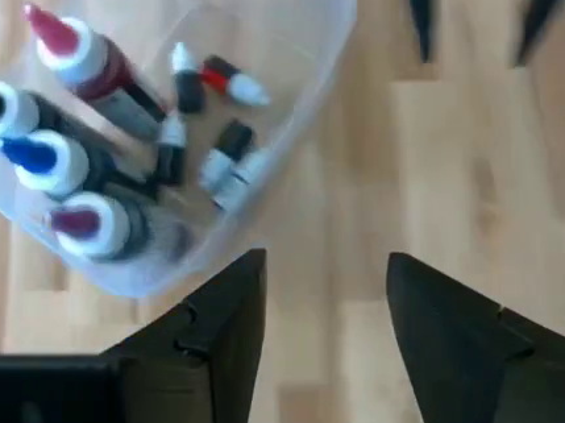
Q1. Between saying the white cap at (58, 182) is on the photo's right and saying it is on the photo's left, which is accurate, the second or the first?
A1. The second.

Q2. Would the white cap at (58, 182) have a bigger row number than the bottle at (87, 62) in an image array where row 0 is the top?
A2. Yes.

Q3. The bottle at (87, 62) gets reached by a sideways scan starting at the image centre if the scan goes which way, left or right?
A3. Left.

